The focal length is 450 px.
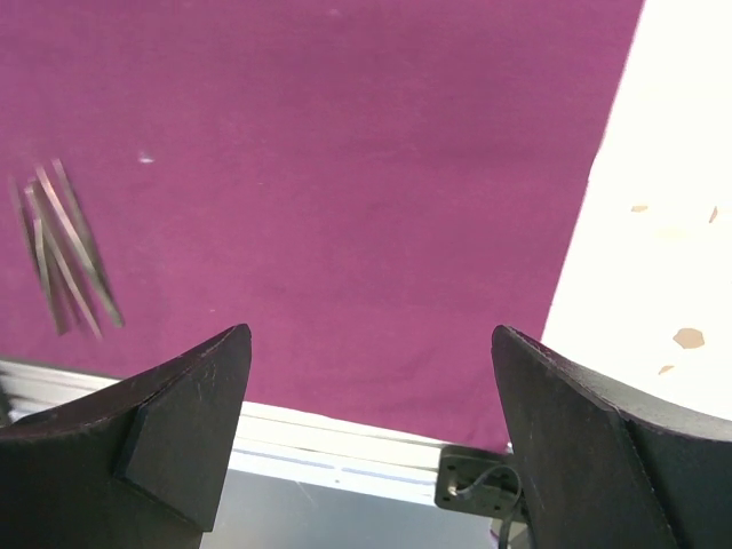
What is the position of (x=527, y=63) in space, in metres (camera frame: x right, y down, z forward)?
(0.071, -0.102, 0.209)

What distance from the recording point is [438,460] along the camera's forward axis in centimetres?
36.1

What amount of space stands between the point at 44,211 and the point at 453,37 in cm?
28.7

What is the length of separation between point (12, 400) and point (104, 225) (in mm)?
258

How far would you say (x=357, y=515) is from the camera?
0.414 metres

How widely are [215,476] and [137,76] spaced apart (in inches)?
8.94

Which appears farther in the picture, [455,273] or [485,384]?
[485,384]

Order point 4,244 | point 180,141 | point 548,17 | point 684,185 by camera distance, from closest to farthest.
1. point 548,17
2. point 684,185
3. point 180,141
4. point 4,244

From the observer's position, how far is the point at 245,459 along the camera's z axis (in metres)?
0.403

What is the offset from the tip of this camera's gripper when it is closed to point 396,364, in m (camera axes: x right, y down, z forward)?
(0.016, 0.040, 0.165)

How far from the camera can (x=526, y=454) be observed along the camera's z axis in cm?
11.5

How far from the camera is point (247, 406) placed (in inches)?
14.48

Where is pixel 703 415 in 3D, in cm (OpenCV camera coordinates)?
(5.6, 2.3, 7.5)

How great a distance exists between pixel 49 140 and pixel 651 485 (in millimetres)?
342

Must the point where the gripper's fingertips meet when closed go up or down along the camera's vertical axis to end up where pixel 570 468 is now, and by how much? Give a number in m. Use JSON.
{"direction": "down", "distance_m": 0.020}

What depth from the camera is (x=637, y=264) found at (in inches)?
9.84

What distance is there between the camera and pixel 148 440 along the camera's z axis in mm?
81

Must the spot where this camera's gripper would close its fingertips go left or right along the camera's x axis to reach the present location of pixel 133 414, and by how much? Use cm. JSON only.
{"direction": "left", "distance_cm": 4.1}

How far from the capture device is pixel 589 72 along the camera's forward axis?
0.206 metres

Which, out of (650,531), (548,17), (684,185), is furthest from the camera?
(684,185)

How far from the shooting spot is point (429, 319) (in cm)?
29.1

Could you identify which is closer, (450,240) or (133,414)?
(133,414)

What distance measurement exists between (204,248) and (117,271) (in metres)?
0.077

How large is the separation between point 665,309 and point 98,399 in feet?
0.929

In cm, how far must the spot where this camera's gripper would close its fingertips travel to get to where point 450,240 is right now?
12.7

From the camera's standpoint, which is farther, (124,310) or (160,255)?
(124,310)

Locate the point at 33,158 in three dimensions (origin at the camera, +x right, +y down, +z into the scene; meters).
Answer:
(-0.218, -0.079, 0.284)
